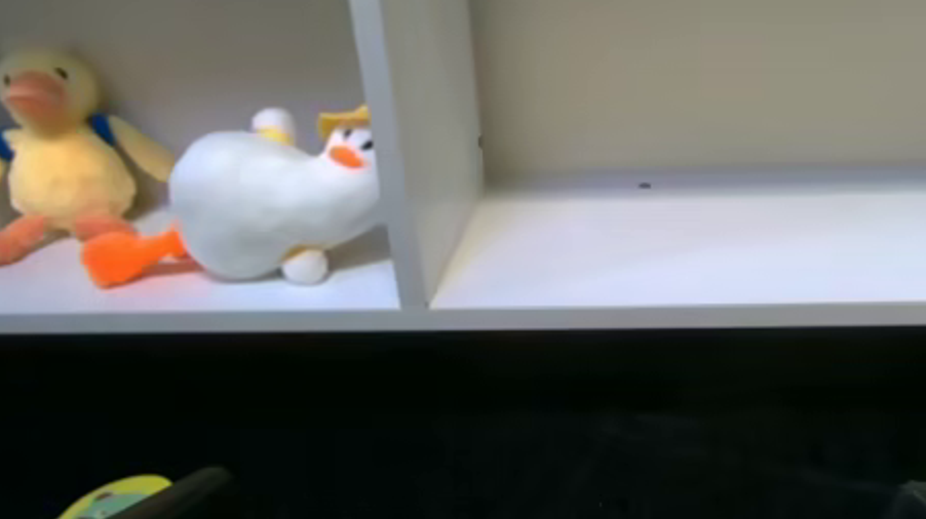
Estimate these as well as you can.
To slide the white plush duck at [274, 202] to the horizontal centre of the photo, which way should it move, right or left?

right

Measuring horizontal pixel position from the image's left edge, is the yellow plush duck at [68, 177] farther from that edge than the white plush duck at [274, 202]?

no

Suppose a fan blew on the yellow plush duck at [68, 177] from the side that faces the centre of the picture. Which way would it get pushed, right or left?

left

